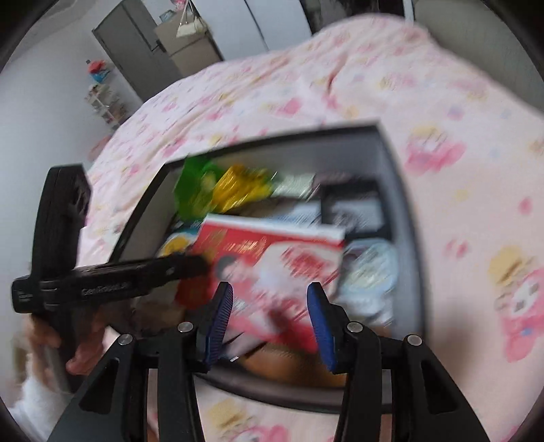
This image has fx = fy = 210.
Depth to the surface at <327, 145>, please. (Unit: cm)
about 21.0 centimeters
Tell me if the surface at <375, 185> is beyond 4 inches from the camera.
yes
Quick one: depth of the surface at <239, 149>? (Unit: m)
about 0.236 meters
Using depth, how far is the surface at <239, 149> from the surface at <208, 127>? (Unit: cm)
about 31.9 centimeters
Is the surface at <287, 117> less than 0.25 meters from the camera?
no
